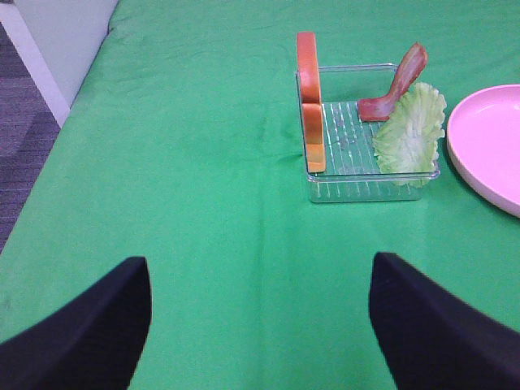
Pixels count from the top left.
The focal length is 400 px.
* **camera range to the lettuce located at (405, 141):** 46.8 cm
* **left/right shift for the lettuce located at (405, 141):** Right: 17.5 cm
